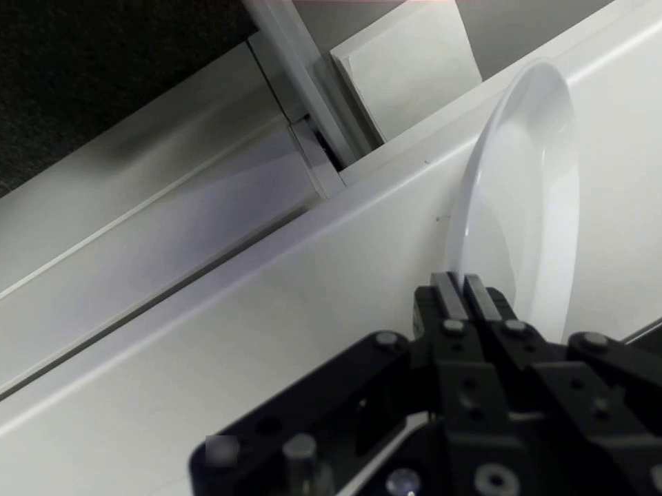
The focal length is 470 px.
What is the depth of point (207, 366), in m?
0.33
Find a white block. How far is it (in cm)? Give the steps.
Pixel: (405, 60)
Edges: (356, 97), (464, 29)
Apparent size = √((464 − 356)² + (97 − 29)²) = 128 px
True size ≈ 11.1 cm
Distance = focal length × true size / apparent size = 470 × 11.1 / 128 = 40.8 cm
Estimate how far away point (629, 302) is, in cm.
43.2
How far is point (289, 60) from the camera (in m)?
0.36
